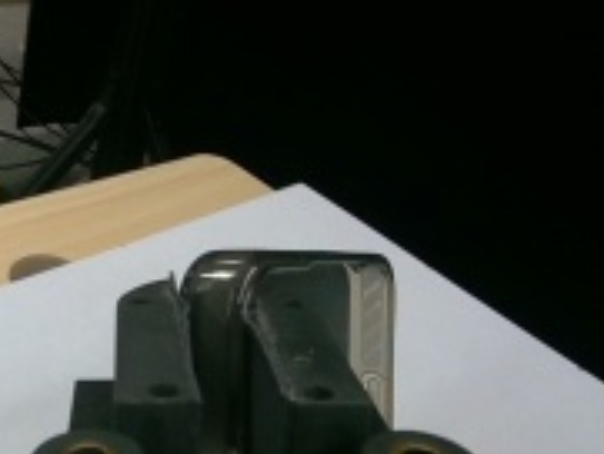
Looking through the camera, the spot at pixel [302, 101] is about 128.3 centimeters away.
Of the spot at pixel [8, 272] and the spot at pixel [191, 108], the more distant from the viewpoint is the spot at pixel [191, 108].
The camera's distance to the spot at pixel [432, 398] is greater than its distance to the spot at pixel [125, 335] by 35.6 centimeters.
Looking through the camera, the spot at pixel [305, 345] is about 9.2 centimeters away.
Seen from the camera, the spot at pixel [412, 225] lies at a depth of 119.5 centimeters.
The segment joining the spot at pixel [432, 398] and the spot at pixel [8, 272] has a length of 27.6 centimeters.
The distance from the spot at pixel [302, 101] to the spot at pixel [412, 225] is 28.5 centimeters.
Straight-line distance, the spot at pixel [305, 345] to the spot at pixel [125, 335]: 2.3 centimeters.
